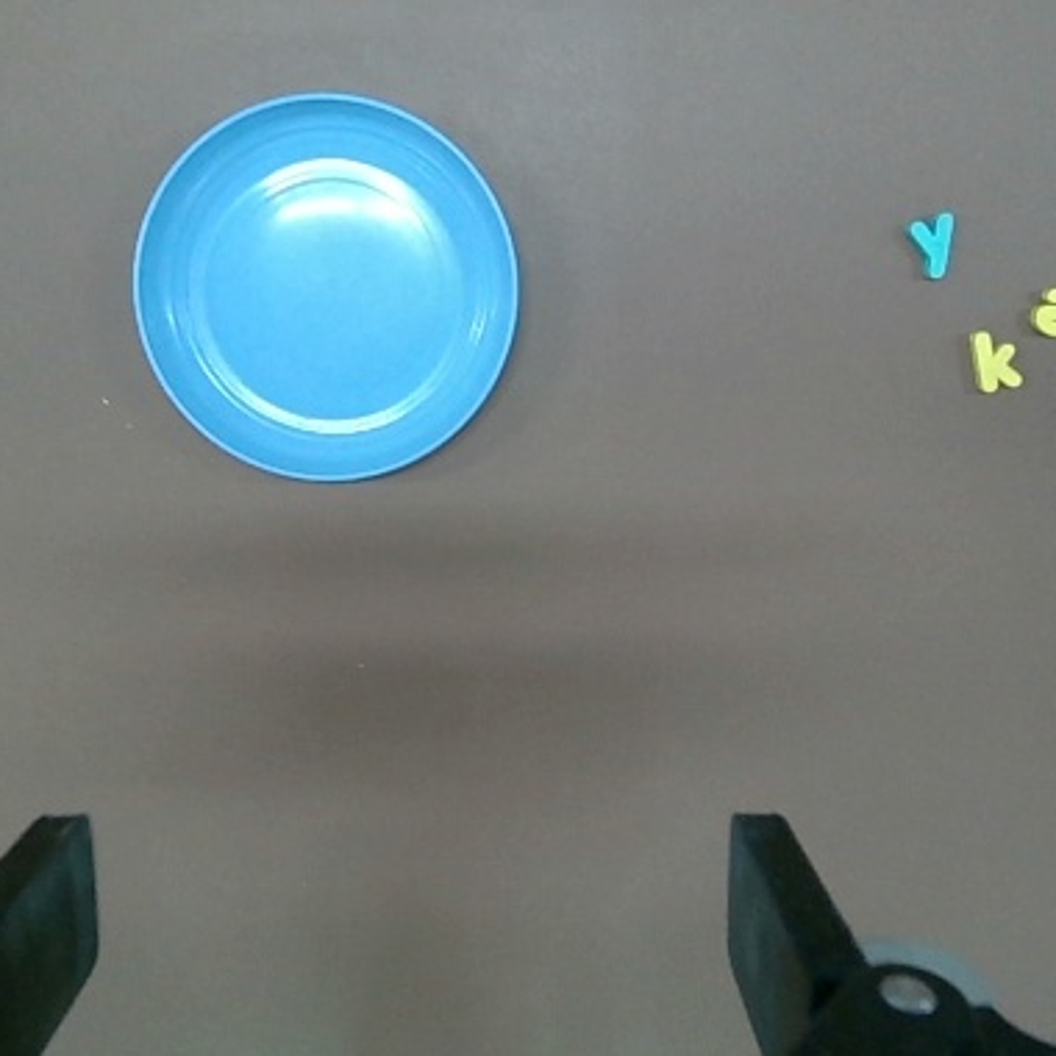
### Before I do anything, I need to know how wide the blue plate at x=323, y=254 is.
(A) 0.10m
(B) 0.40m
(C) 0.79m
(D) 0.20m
D

